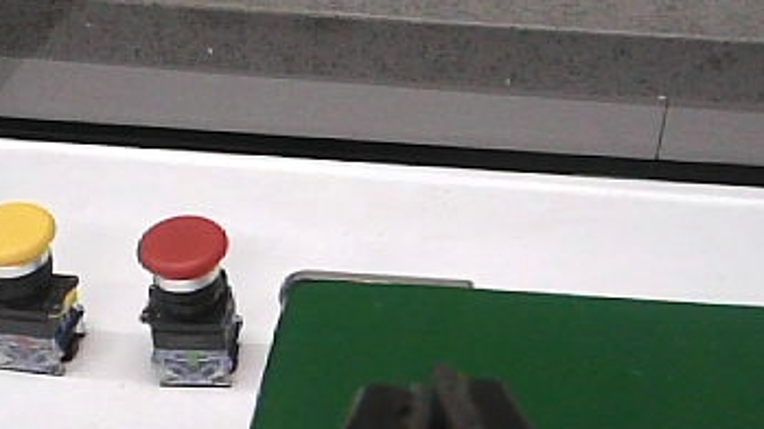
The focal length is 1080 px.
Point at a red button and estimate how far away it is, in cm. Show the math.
Location: (182, 248)
Edge pixels: (139, 248), (226, 248)
Size in the image = 226 - 139 = 87 px
Real size ~ 3.7 cm
Distance = focal length * real size / size in the image = 1080 * 3.7 / 87 = 45.9 cm
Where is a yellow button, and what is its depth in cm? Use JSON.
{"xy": [12, 233], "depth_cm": 46.4}
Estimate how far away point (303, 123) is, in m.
0.637
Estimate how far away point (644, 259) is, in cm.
57.6
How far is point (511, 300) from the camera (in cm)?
44.4
